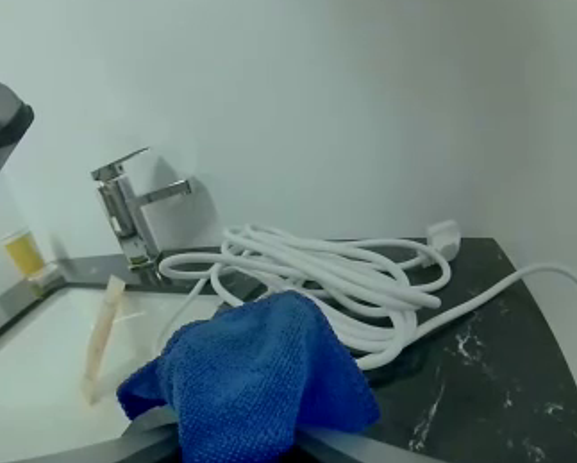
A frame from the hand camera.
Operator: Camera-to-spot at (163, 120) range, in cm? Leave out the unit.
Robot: 38.8
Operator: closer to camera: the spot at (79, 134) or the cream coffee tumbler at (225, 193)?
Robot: Cream coffee tumbler not visible.
